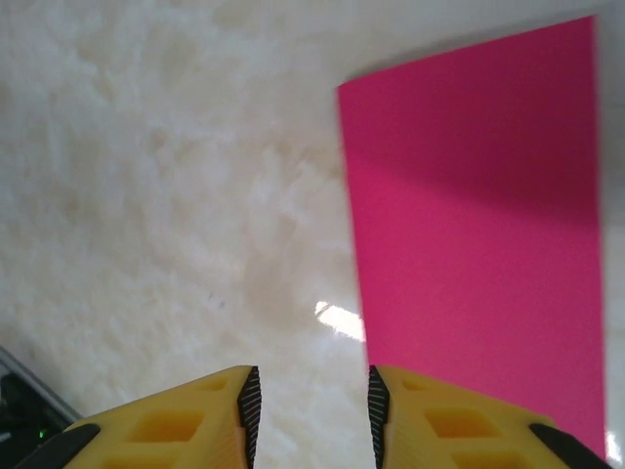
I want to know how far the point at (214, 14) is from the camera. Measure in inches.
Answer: Looks like 8.0 in.
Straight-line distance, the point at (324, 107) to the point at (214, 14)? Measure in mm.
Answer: ~86 mm
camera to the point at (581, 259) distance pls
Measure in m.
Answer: Around 0.138 m.
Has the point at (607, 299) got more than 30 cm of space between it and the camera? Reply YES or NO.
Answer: NO
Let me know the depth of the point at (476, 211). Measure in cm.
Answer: Depth: 15.3 cm.
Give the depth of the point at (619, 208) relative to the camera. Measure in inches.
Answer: The camera is 5.2 in from the point at (619, 208).
